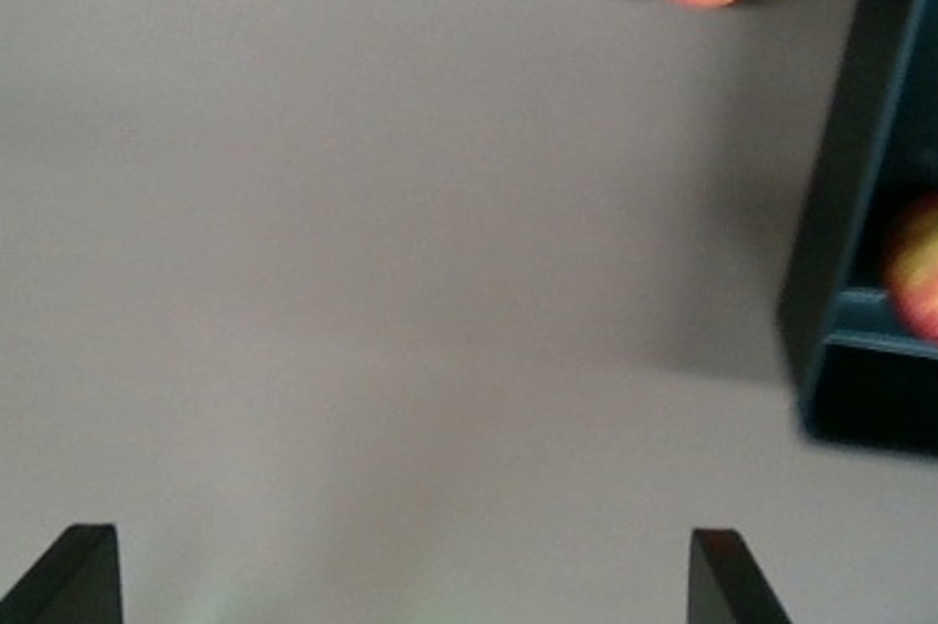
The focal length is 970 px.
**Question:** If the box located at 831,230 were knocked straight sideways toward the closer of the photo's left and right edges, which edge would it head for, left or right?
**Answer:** right

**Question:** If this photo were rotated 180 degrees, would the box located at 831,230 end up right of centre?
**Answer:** no

